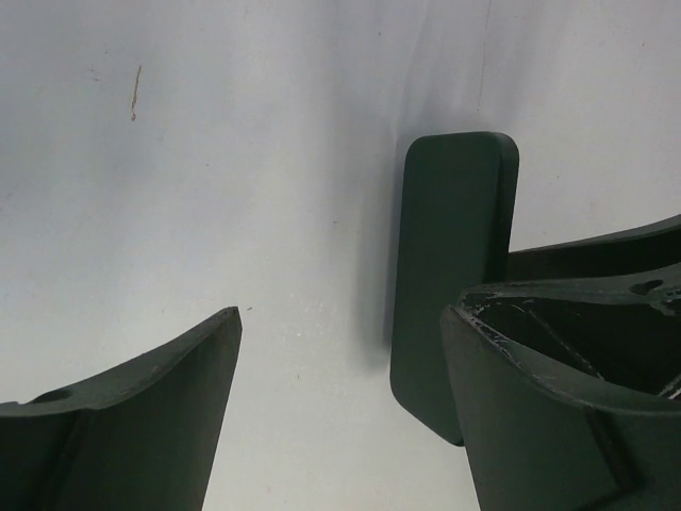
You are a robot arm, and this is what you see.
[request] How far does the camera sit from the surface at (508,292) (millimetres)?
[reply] 178mm
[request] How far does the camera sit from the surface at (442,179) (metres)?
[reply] 0.215m
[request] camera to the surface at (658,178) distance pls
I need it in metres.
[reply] 0.363m
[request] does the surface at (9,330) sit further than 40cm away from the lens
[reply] No
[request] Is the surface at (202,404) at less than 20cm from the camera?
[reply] Yes
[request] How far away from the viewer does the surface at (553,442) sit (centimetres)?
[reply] 7.1cm
